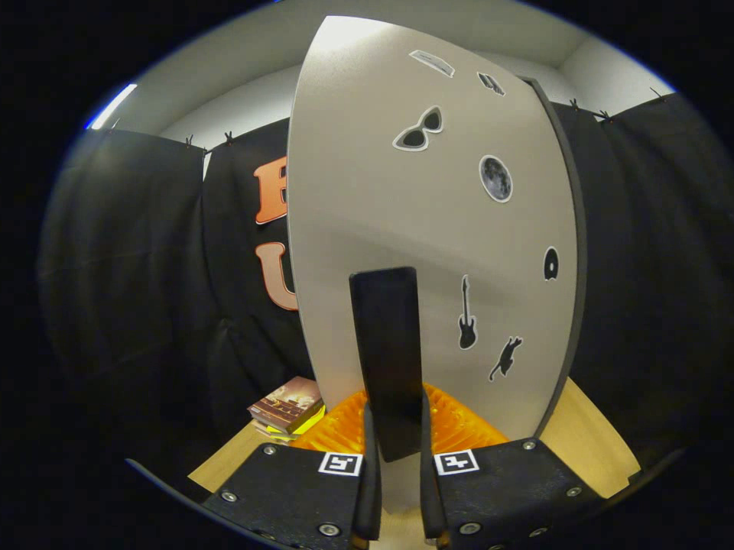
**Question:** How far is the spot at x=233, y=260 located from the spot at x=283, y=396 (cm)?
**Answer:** 65.4 centimetres

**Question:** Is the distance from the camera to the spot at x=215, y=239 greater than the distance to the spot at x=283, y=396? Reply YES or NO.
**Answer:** YES

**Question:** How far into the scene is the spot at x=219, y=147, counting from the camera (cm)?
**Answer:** 101.8 centimetres

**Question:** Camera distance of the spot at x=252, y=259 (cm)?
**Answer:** 93.5 centimetres

